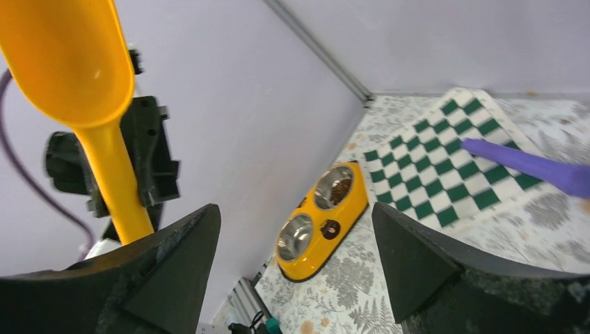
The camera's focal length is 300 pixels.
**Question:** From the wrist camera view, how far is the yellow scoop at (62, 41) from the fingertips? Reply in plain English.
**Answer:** The straight-line distance between the gripper tips and the yellow scoop at (62, 41) is 16.4 centimetres.

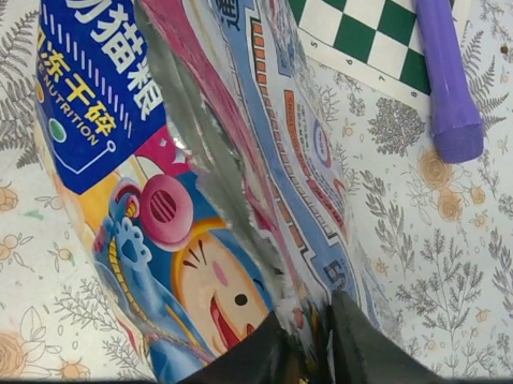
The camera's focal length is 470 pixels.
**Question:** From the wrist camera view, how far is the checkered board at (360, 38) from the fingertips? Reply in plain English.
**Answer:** The straight-line distance between the gripper tips and the checkered board at (360, 38) is 36.6 centimetres.

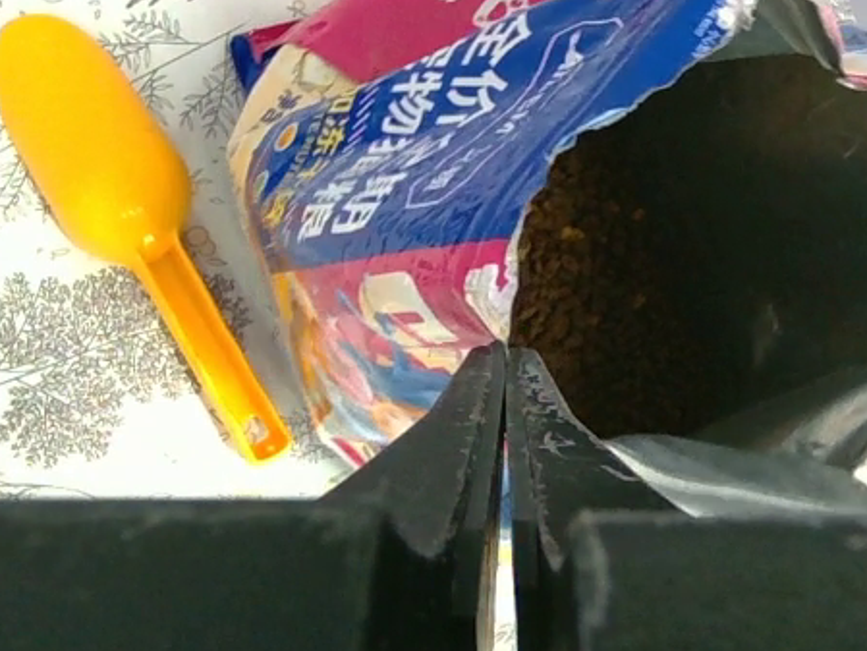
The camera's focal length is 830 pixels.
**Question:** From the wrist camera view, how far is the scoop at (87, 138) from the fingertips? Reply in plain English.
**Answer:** The straight-line distance between the gripper tips and the scoop at (87, 138) is 28.6 centimetres.

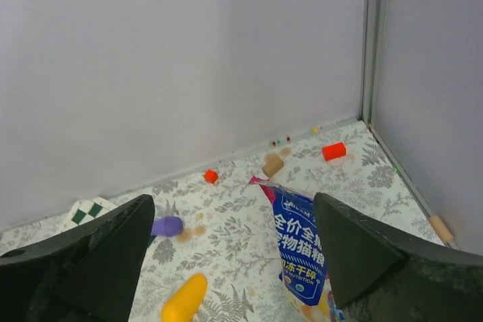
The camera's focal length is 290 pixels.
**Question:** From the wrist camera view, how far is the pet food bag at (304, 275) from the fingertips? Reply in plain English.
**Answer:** The straight-line distance between the gripper tips and the pet food bag at (304, 275) is 29.2 centimetres.

